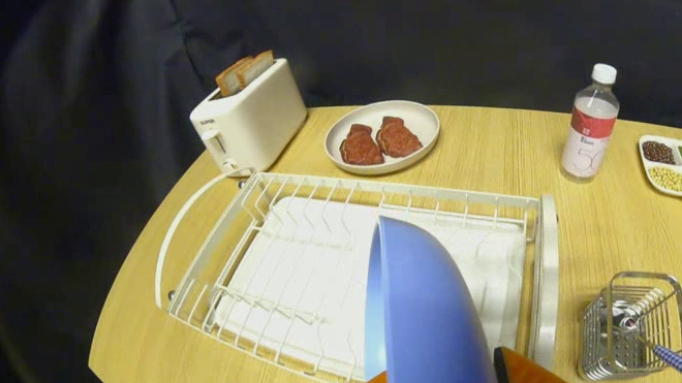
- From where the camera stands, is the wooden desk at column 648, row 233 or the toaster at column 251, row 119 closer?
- the wooden desk
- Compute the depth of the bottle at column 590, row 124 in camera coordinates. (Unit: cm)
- approximately 31.3 centimeters
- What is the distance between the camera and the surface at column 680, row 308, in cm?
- approximately 14.6 centimeters
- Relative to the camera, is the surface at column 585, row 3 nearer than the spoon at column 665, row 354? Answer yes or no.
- no
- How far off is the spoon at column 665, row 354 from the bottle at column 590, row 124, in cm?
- approximately 30.8 centimeters
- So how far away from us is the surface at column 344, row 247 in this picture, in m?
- approximately 0.409 meters
